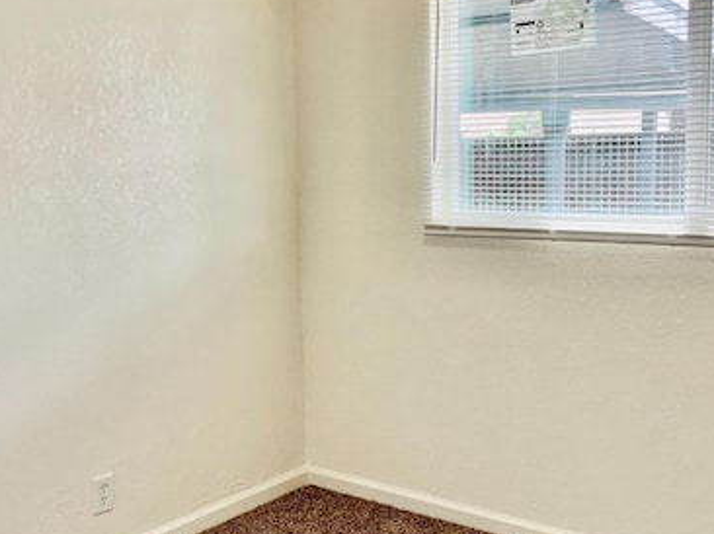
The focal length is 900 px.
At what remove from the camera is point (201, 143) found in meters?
3.09

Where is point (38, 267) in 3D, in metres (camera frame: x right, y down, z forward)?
(-0.94, 0.00, 2.63)

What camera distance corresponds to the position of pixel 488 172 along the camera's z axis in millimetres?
3051

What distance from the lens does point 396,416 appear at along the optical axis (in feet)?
11.0

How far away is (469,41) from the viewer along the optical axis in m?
3.03

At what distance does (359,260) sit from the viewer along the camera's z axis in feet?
11.1

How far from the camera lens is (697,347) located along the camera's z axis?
267cm

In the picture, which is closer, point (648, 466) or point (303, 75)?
point (648, 466)

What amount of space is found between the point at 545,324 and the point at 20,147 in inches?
67.6

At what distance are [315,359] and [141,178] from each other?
3.51ft

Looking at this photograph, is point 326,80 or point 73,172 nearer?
point 73,172

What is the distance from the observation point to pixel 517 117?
2.96 meters

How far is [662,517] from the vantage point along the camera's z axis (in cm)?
279

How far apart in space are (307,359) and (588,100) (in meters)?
1.49

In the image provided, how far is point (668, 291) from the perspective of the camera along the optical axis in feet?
8.85

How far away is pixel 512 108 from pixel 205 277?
1199mm

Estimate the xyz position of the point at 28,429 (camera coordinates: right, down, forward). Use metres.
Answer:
(-0.97, 0.48, 2.64)

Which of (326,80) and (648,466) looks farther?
(326,80)

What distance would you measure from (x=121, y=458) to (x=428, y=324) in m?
1.14

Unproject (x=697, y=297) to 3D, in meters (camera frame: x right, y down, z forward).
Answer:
(0.99, 0.09, 2.65)

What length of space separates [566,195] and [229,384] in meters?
1.37
